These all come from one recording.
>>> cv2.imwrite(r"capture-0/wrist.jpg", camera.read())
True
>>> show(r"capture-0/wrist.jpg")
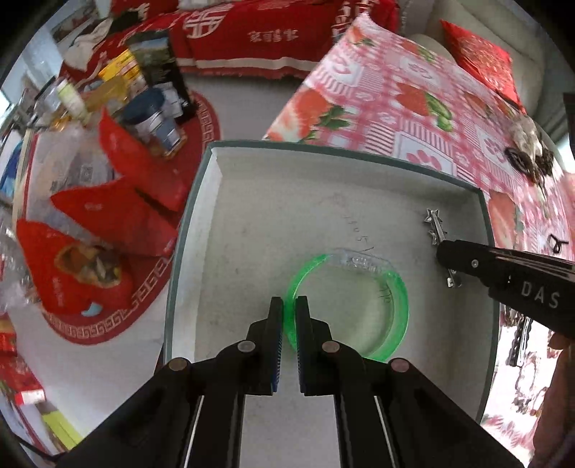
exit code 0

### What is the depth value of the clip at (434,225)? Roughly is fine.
142 millimetres

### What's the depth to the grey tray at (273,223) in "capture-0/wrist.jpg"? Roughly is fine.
140 millimetres

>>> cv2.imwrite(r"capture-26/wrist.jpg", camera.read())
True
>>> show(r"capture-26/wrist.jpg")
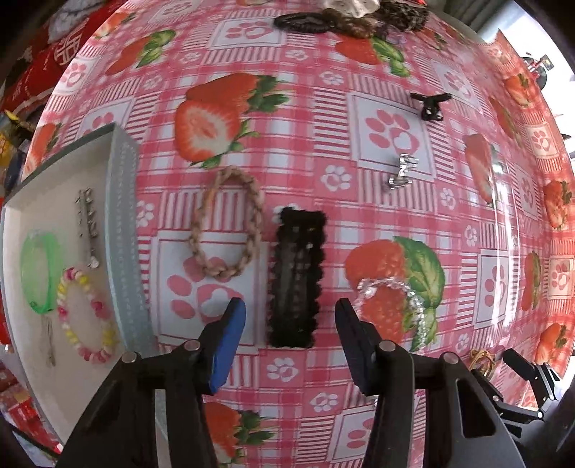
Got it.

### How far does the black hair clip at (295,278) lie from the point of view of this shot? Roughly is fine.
123 millimetres

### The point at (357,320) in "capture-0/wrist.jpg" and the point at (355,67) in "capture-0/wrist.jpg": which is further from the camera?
the point at (355,67) in "capture-0/wrist.jpg"

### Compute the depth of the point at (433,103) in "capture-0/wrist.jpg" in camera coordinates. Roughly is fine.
203 millimetres

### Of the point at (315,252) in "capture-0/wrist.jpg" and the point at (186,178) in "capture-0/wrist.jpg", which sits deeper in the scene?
the point at (186,178) in "capture-0/wrist.jpg"

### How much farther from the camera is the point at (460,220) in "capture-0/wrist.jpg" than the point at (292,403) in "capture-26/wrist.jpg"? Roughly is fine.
21 millimetres

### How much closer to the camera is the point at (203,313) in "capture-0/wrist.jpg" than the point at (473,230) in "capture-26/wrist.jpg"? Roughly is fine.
23 millimetres

